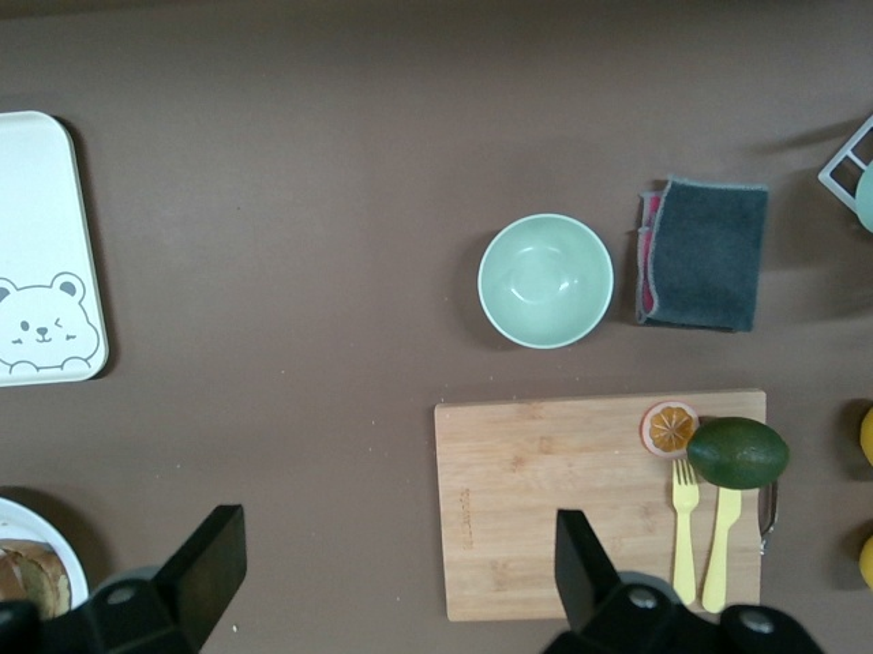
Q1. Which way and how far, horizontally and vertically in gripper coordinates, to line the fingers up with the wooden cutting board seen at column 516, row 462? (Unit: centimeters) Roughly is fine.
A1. Right: 9 cm, then down: 12 cm

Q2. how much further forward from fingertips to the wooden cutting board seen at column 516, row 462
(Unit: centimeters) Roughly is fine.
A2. Approx. 36 cm

